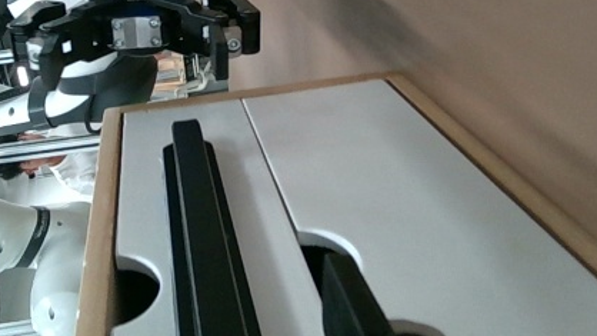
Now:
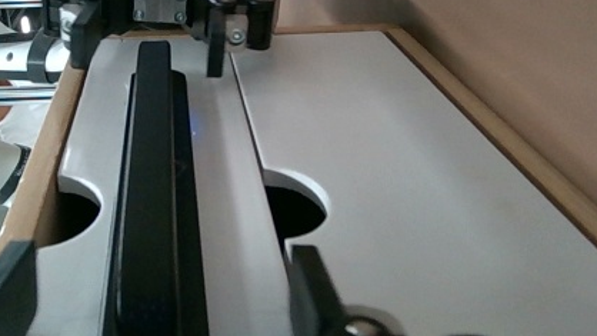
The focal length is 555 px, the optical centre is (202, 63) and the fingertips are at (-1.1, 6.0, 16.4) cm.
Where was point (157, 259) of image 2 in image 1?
[227, 333]
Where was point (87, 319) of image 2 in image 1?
out of view
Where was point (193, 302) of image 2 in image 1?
out of view
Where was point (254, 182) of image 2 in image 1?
[291, 243]
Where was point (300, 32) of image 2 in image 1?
[306, 87]
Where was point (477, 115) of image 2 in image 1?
[480, 158]
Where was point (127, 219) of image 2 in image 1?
[195, 297]
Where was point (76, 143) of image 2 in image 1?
[124, 220]
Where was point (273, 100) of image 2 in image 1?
[294, 161]
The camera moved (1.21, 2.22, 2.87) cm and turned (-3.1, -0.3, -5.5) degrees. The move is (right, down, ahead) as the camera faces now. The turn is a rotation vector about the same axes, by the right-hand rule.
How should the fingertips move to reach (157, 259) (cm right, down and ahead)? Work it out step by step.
Same point in image 1: (227, 333)
Lens distortion: small
Corrected for the turn = (227, 333) rotated by (3.1, 0.3, 5.5) degrees = (205, 298)
Disparity in x = 205 − 157 = 48 px
Pixels from centre = 205 − 202 = 3 px
Depth = (focal length × move right − pixels from centre × move ahead) ÷ disparity = (555 × 1.21 − 3 × 2.87) ÷ 48 = (671.55 − 8.61) ÷ 48 = 662.94 ÷ 48 = 13.8 cm
Right of the camera = (x − centre x) × depth ÷ focal length = (157 − 202) × 13.8 ÷ 555 = -1.1 cm
Down from the camera = (y − centre y) × depth ÷ focal length = (259 − 63) × 13.8 ÷ 555 = 4.9 cm
Offset = (right, down, depth) − fingertips = (-1.1, 4.9, 13.8) − (-1.1, 6.0, 16.4) = (0.0, -1.1, -2.6) cm
Would closing now pinch that exact spot? maybe
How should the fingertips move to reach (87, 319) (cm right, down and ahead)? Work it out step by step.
Same point in image 1: out of view, so can't triangulate
Depth by eye ≈ 14.9 cm
Right of the camera = (x − centre x) × depth ÷ focal length = (87 − 202) × 14.9 ÷ 555 = -3.1 cm
Down from the camera = (y − centre y) × depth ÷ focal length = (319 − 63) × 14.9 ÷ 555 = 6.9 cm
Offset = (right, down, depth) − fingertips = (-3.1, 6.9, 14.9) − (-1.1, 6.0, 16.4) = (-2.0, 0.9, -1.5) cm
Would closing now pinch that exact spot? maybe
